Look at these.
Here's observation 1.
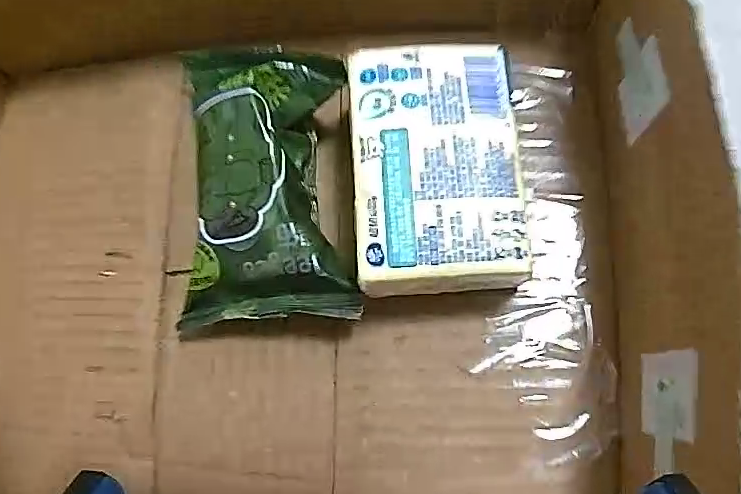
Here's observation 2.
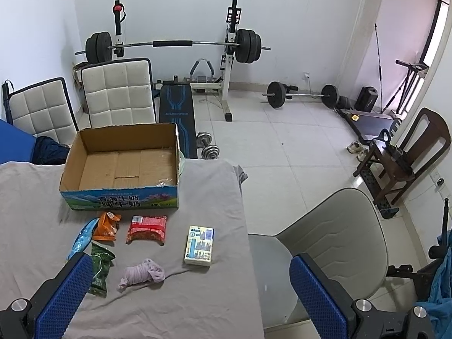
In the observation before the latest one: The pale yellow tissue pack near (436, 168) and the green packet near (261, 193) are seven centimetres apart.
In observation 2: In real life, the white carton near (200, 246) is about ten centimetres long.
